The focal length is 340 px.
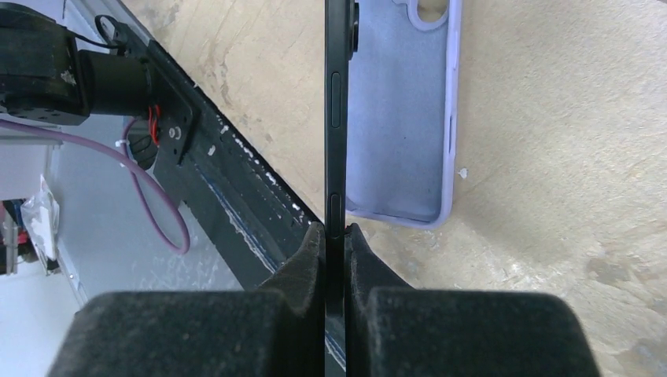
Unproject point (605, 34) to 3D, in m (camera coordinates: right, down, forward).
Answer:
(0.115, -0.069, 0.146)

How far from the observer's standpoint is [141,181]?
0.429 metres

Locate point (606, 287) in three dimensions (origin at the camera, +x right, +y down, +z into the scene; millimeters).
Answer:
(124, 43, 158)

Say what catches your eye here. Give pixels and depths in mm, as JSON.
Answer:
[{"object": "black phone", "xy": [337, 118], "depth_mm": 116}]

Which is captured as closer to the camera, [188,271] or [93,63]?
[93,63]

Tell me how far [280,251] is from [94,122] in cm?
42.7

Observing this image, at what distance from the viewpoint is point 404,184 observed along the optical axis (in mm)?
207

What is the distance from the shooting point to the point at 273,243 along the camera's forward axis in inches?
11.50

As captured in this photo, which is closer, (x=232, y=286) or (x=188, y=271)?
(x=232, y=286)

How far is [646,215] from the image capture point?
14.6 cm

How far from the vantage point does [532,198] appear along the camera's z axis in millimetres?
172

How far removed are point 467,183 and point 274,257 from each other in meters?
0.173

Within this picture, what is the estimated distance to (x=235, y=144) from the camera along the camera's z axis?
310 millimetres

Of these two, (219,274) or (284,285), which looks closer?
(284,285)

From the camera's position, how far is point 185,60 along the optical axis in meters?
0.349

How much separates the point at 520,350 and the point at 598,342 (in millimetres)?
179

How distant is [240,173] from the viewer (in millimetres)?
312

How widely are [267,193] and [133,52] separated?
25.9 cm
